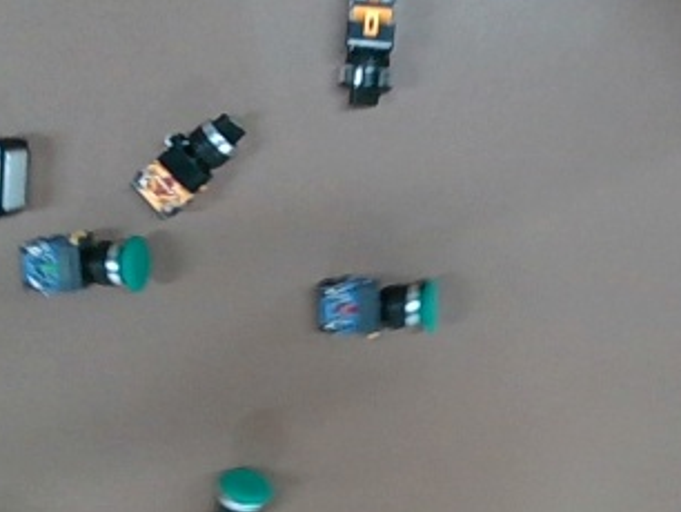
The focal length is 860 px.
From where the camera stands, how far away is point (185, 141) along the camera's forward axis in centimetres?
57.1

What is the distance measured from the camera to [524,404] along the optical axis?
24.32 inches

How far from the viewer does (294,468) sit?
635 millimetres

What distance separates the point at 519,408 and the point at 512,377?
25 mm

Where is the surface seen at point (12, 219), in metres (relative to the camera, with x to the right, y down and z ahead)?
(-0.225, -0.025, 0.604)

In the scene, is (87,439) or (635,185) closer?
(635,185)

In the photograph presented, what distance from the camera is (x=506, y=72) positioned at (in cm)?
56.9

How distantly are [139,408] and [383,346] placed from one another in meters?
0.184

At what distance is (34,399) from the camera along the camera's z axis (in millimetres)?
632

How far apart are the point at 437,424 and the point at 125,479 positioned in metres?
0.235

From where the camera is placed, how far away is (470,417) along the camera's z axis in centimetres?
62.1

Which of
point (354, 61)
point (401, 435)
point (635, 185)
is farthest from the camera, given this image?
point (401, 435)

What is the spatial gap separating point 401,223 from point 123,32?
222 millimetres

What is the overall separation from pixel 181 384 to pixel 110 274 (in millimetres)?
100

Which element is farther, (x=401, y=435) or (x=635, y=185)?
(x=401, y=435)

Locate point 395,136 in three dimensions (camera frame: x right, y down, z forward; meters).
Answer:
(0.037, -0.080, 0.581)

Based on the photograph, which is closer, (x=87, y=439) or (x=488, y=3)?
(x=488, y=3)

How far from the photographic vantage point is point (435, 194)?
0.588 metres

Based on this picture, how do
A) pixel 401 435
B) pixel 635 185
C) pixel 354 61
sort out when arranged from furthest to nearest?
pixel 401 435 > pixel 635 185 > pixel 354 61

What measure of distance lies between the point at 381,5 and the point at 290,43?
70mm

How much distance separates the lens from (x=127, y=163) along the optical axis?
592 millimetres

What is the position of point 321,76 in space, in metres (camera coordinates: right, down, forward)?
(-0.012, -0.118, 0.574)

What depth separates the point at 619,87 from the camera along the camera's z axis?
568mm
